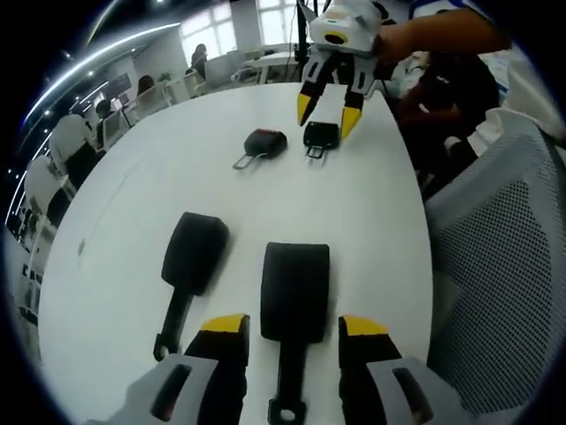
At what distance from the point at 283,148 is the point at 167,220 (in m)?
0.19

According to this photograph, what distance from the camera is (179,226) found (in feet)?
0.51

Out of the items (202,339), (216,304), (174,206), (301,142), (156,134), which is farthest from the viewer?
(156,134)

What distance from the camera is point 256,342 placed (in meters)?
0.13

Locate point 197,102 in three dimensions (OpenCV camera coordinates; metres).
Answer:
(-0.323, -0.432, 0.495)

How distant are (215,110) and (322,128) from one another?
0.33 meters

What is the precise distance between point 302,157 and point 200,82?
341.5cm

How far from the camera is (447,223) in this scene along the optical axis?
0.16m

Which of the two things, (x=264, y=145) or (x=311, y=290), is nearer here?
(x=311, y=290)

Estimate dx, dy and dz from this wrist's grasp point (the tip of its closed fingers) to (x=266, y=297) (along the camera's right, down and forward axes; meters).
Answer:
(-0.020, -0.007, 0.011)

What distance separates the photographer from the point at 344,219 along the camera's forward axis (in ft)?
0.62

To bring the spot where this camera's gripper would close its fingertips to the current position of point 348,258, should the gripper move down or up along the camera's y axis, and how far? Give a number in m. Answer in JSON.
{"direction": "up", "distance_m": 0.028}

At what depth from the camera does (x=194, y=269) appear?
14.5 cm

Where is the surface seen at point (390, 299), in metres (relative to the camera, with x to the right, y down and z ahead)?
(0.089, 0.065, 0.139)

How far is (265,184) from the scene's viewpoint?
22.2 centimetres

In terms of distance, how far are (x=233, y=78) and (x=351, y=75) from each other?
2.83m

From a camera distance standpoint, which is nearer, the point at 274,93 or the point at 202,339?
the point at 202,339

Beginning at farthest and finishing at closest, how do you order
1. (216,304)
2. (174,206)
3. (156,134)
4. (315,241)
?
(156,134)
(174,206)
(315,241)
(216,304)

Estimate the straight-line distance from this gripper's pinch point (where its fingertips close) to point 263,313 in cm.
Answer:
2.4

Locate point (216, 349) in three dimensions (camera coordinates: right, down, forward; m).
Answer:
(-0.032, 0.054, 0.064)

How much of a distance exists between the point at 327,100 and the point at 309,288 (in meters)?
0.44

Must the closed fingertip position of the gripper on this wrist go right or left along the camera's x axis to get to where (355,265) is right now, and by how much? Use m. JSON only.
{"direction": "right", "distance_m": 0.056}

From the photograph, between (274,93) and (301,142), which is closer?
(301,142)

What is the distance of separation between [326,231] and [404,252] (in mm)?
84

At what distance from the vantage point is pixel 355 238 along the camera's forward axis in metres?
0.17

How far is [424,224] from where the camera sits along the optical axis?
6.93 inches

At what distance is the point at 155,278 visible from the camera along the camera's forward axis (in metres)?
0.16
